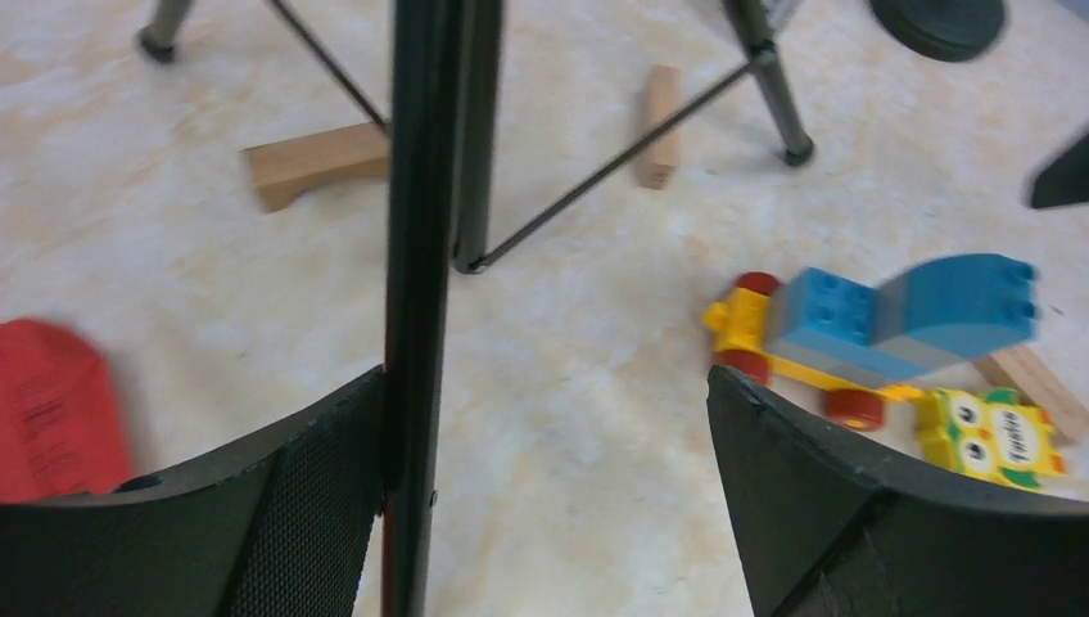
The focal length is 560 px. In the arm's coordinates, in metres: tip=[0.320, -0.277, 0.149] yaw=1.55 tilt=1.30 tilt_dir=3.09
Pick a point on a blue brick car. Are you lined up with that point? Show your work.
Blue brick car: pixel (888, 328)
Going straight down, the gripper lands at: (520, 460)
Gap right in the picture ≈ 0.154 m
Gap up in the picture ≈ 0.047 m
Picture right, in the arm's axes = (cos(yaw), sin(yaw)) = (cos(1.55), sin(1.55)) = (0.021, 1.000)
Picture up, in the arm's axes = (-sin(yaw), cos(yaw)) = (-1.000, 0.021)
Move = gap right × picture right + gap up × picture up = 0.154 × (0.021, 1.000) + 0.047 × (-1.000, 0.021) = (-0.044, 0.155) m
Target = tip + move = (0.320, -0.277) + (-0.044, 0.155) = (0.276, -0.122) m
Distance to move = √((-0.044)² + 0.155²) = 0.161 m
Lined up (within 0.02 m)? 0.161 ≥ 0.02, so no
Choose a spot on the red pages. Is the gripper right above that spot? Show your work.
Red pages: pixel (52, 411)
Going straight down, the gripper lands at: (520, 460)
Gap right in the picture ≈ -0.202 m
Gap up in the picture ≈ 0.012 m
Picture right, in the arm's axes = (cos(yaw), sin(yaw)) = (cos(1.55), sin(1.55)) = (0.021, 1.000)
Picture up, in the arm's axes = (-sin(yaw), cos(yaw)) = (-1.000, 0.021)
Move = gap right × picture right + gap up × picture up = -0.202 × (0.021, 1.000) + 0.012 × (-1.000, 0.021) = (-0.016, -0.202) m
Target = tip + move = (0.320, -0.277) + (-0.016, -0.202) = (0.304, -0.479) m
Distance to move = √((-0.016)² + (-0.202)²) = 0.203 m
Lined up (within 0.02 m)? 0.203 ≥ 0.02, so no
